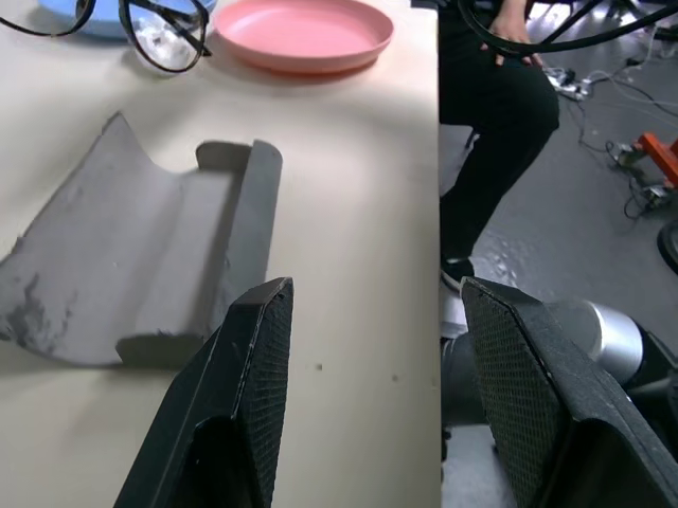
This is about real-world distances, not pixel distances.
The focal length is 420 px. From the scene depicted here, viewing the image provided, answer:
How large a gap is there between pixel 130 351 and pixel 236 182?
0.455 ft

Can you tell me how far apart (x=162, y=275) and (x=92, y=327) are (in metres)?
0.043

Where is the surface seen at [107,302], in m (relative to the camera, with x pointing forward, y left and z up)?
(0.219, 0.123, -0.025)

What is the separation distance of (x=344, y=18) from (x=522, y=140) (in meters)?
0.581

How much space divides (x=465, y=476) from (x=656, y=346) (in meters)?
0.640

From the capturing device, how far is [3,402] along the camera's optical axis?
182 millimetres

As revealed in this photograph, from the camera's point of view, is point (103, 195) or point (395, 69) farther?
point (395, 69)

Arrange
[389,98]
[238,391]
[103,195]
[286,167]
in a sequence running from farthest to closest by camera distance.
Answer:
[389,98] → [286,167] → [103,195] → [238,391]

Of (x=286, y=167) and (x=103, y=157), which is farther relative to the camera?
(x=286, y=167)

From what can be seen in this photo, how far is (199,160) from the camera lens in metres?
0.284

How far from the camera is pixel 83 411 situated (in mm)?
182

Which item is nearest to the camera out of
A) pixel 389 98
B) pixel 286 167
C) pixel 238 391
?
pixel 238 391

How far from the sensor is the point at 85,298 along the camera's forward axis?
22.0 cm

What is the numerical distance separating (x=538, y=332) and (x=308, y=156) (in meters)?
0.276

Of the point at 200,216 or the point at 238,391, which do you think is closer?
the point at 238,391

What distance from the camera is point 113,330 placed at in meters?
0.206

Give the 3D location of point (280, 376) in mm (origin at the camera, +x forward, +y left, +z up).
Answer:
(85, 12, -25)

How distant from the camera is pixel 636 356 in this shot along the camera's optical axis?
1.112 feet

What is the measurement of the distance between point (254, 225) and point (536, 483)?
0.613 ft

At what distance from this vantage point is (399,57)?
466 millimetres

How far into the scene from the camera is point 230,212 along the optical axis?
0.873 ft

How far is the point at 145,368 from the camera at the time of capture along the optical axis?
0.646ft

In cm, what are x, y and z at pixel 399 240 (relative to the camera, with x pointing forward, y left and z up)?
(26.9, -3.8, 0.9)
